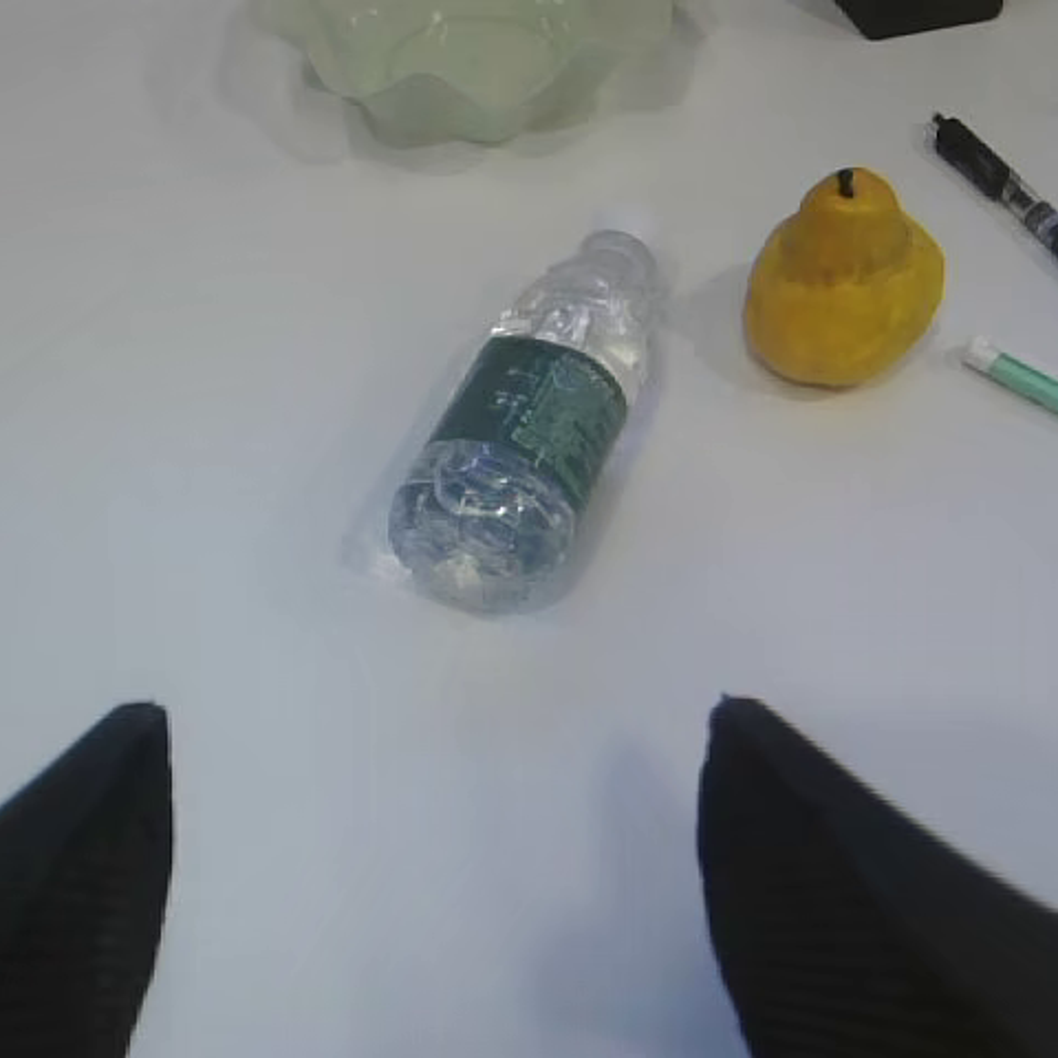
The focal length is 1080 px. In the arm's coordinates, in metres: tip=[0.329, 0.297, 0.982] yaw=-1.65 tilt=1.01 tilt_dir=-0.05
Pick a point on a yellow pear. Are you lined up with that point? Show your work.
Yellow pear: at (843, 285)
Going straight down, the gripper lands: below the image
Offset right in the image ≈ 0.141 m
Offset up in the image ≈ 0.245 m
Image right, in the arm's axes = (cos(yaw), sin(yaw)) = (cos(-1.65), sin(-1.65)) = (-0.079, -0.997)
Image up, in the arm's axes = (-sin(yaw), cos(yaw)) = (0.997, -0.079)
Move = offset right × image right + offset up × image up = 0.141 × (-0.079, -0.997) + 0.245 × (0.997, -0.079) = (0.233, -0.160) m
Goal = tip + move = (0.329, 0.297) + (0.233, -0.160) = (0.562, 0.137) m
Distance to move = √(0.233² + (-0.160)²) = 0.283 m
Lined up (within 0.02 m)? 0.283 ≥ 0.02, so no
